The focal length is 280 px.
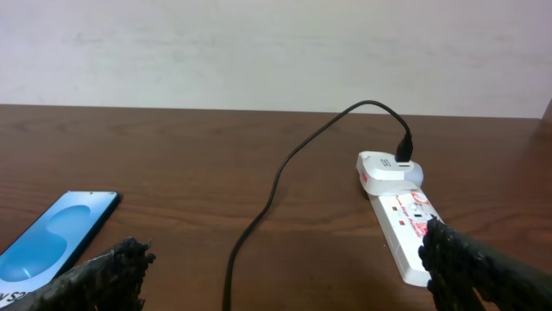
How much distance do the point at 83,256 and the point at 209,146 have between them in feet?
0.803

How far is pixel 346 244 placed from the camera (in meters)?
0.306

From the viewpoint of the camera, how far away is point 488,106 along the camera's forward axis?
22.95 inches

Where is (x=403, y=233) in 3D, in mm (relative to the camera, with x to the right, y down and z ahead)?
(134, 82, 287)

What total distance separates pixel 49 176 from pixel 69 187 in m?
0.051

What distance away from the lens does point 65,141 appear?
0.494 meters

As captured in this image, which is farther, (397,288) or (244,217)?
(244,217)

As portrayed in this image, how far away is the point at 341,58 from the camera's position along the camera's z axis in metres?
0.547

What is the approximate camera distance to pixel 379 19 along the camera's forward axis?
509 millimetres

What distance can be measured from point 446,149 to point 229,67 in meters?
0.432

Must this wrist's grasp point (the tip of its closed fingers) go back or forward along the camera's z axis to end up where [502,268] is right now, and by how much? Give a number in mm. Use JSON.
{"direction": "back", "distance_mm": 31}

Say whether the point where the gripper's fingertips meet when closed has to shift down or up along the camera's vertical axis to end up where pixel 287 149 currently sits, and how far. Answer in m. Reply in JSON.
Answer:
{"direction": "up", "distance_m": 0.042}

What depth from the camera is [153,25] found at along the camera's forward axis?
0.533 meters

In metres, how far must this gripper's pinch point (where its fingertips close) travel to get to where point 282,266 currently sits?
0.202

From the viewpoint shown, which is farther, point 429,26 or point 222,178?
point 429,26

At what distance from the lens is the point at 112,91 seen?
0.605 meters

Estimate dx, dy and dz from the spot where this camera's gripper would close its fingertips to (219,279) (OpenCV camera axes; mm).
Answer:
(-52, 85, 173)

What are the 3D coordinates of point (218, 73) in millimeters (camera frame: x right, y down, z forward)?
(-112, -165, 574)

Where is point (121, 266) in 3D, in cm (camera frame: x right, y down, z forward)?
(-4.5, 3.3, 8.2)

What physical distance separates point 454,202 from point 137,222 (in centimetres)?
40.3

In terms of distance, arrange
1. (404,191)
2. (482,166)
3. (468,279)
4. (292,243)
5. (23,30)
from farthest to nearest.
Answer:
(23,30), (482,166), (404,191), (292,243), (468,279)

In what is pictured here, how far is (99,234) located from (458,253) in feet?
1.141

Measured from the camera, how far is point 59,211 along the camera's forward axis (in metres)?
0.330

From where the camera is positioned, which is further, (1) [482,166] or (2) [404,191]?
(1) [482,166]

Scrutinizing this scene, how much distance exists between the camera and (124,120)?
0.567 metres

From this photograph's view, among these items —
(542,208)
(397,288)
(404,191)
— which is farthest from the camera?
(542,208)

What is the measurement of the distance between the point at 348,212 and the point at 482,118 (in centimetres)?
45.9
